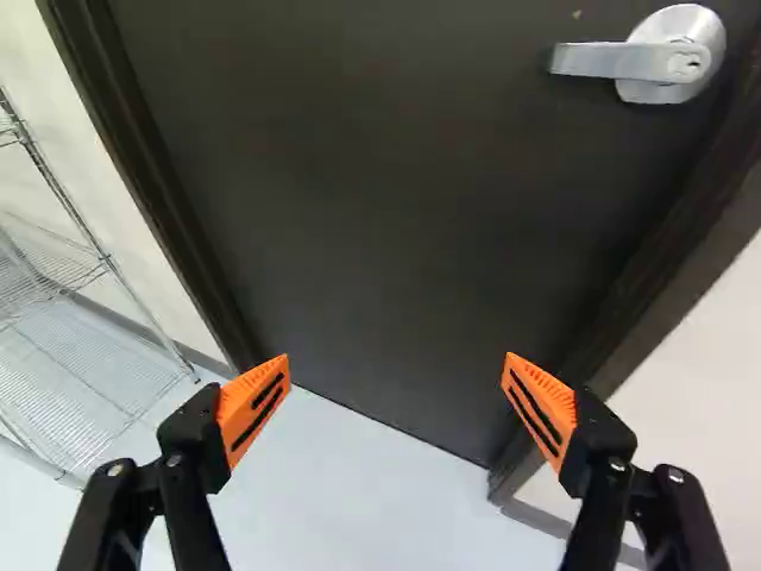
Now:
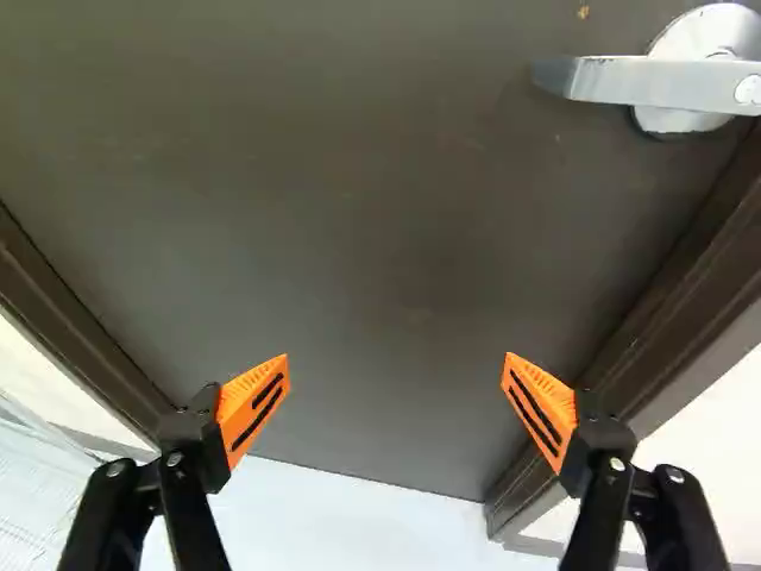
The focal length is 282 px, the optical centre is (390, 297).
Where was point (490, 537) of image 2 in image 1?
[489, 498]
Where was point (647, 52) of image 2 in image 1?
[628, 41]
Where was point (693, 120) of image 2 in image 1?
[668, 94]
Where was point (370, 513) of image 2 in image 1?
[383, 453]
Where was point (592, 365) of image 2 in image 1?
[589, 320]
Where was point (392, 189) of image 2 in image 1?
[430, 147]
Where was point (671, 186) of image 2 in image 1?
[655, 151]
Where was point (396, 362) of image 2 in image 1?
[420, 303]
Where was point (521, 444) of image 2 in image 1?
hidden
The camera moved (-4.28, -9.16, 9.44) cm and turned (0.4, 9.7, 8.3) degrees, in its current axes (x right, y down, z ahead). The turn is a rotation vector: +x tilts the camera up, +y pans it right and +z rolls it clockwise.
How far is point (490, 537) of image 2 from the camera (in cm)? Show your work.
Same point in image 1: (489, 498)
Lens distortion: small
Corrected for the turn = (489, 498) rotated by (-0.4, -9.7, -8.3) degrees = (465, 478)
Parallax in y = 478 - 537 = -59 px
Pixels from centre = 478 - 297 = 181 px
Depth = (focal length × move down - pixels from centre × move ahead) / parallax = (282 × (-9.16) - 181 × 9.44) / (-59) = (-2583.12 - 1708.64) / (-59) = -4291.76 / (-59) = 72.7 cm
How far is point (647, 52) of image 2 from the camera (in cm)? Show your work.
Same point in image 1: (628, 41)
Lens distortion: too large to triangulate
Depth by eye ≈ 19.2 cm
